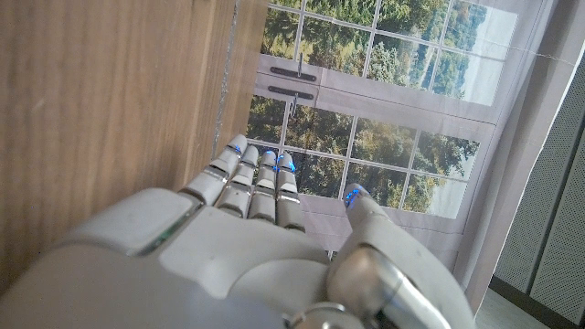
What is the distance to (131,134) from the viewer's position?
134 millimetres

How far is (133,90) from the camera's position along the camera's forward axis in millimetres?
129

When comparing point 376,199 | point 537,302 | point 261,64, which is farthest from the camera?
point 537,302

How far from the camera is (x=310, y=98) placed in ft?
1.869

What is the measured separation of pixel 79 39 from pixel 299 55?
1.740 ft

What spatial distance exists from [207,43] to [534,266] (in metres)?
1.687

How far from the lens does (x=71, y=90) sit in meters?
0.092

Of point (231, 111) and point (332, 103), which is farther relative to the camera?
point (332, 103)

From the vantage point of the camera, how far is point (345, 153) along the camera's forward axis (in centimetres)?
60.0

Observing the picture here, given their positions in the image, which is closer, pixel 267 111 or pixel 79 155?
pixel 79 155

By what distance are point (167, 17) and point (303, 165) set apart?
1.540 feet

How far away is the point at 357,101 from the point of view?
0.582 m

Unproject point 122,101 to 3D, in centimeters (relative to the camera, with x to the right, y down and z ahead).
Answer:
(-10.3, -3.8, 12.2)

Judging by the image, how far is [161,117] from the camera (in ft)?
0.538

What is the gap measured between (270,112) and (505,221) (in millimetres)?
796

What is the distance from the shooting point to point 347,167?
23.89 inches

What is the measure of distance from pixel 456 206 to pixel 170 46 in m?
0.811

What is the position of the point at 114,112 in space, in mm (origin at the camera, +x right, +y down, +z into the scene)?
(-104, -31, 118)

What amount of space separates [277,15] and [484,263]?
0.947 meters

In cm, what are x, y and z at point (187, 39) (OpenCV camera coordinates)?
(-9.5, -10.7, 17.9)

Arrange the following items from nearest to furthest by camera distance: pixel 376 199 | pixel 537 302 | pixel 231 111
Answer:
pixel 231 111 → pixel 376 199 → pixel 537 302

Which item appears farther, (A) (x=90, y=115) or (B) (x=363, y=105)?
(B) (x=363, y=105)

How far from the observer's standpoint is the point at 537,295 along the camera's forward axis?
104.5 centimetres
